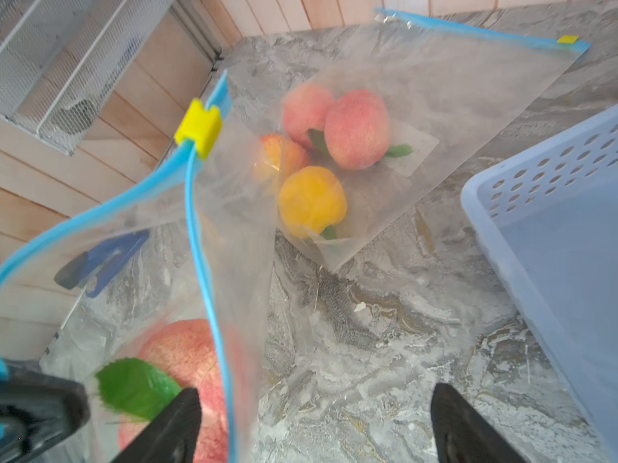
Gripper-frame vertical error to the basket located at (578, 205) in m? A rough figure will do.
Up 0.01 m

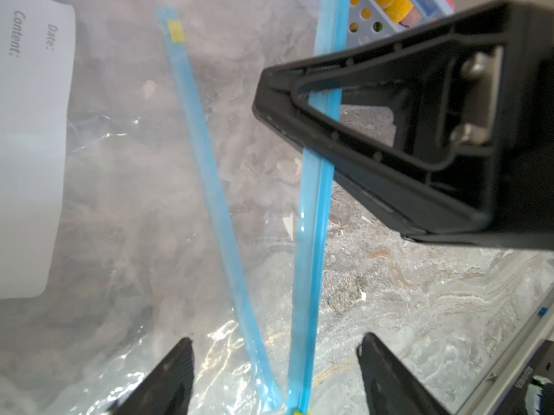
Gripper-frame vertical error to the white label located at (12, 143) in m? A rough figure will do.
Up 0.06 m

